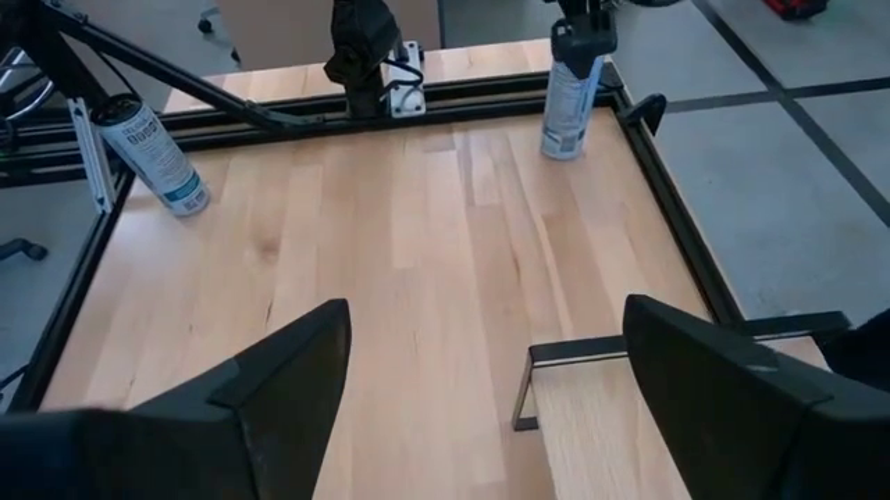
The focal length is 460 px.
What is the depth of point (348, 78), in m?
0.607
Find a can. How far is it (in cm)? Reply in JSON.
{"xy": [125, 118], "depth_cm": 48.5}
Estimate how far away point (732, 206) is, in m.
1.551
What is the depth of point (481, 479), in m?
0.402
